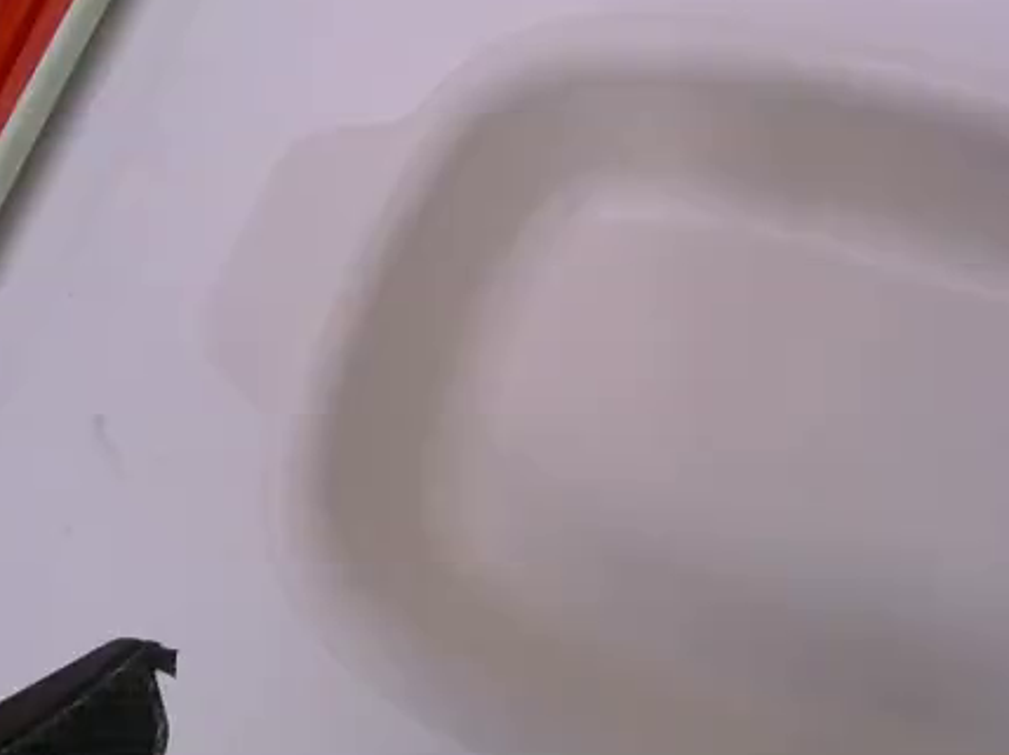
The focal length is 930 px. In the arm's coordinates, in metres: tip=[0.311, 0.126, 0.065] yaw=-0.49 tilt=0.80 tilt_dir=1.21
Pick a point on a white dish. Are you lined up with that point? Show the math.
White dish: at (836, 71)
Where the gripper would land, going straight down: (677, 681)
Error right in the image ~ 0.039 m
Error up in the image ~ 0.116 m
Image right, in the arm's axes = (cos(yaw), sin(yaw)) = (cos(-0.49), sin(-0.49)) = (0.882, -0.471)
Image up, in the arm's axes = (-sin(yaw), cos(yaw)) = (0.471, 0.882)
Move = error right * image right + error up * image up = 0.039 * (0.882, -0.471) + 0.116 * (0.471, 0.882) = (0.089, 0.084) m
Target = tip + move = (0.311, 0.126) + (0.089, 0.084) = (0.400, 0.210) m
Length of the move = sqrt(0.089**2 + 0.084**2) = 0.122 m
Lined up (within 0.02 m)? 0.122 >= 0.02, so no
